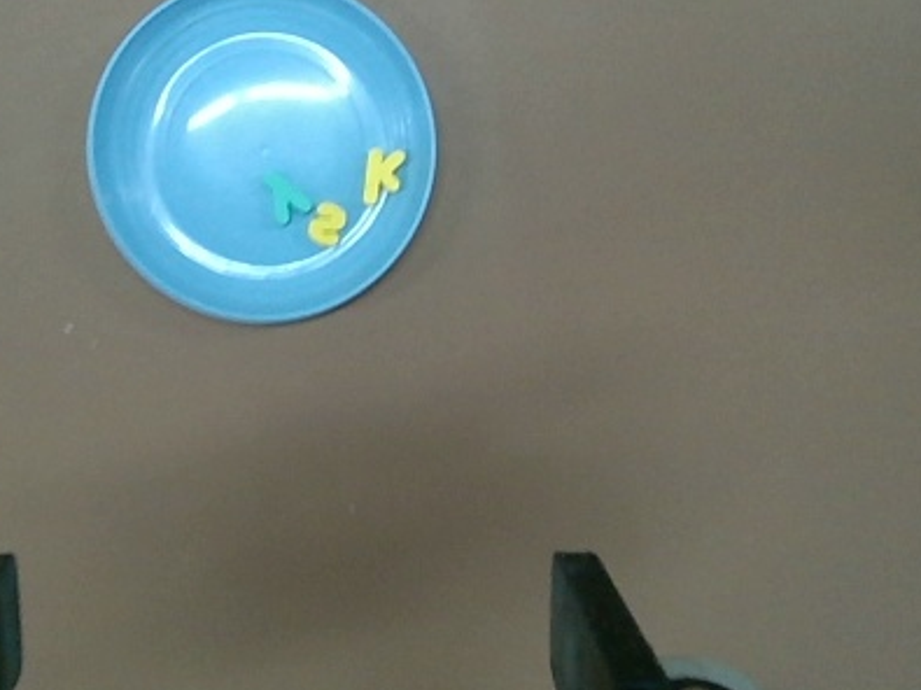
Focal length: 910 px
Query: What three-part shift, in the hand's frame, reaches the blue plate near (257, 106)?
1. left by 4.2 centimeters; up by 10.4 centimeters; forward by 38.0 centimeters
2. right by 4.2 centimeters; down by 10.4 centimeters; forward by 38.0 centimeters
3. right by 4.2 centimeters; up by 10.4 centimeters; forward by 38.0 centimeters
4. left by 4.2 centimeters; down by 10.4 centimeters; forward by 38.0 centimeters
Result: 1. left by 4.2 centimeters; up by 10.4 centimeters; forward by 38.0 centimeters
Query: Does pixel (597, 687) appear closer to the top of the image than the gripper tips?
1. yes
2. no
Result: 2. no
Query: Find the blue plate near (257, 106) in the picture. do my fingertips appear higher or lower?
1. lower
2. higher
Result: 1. lower
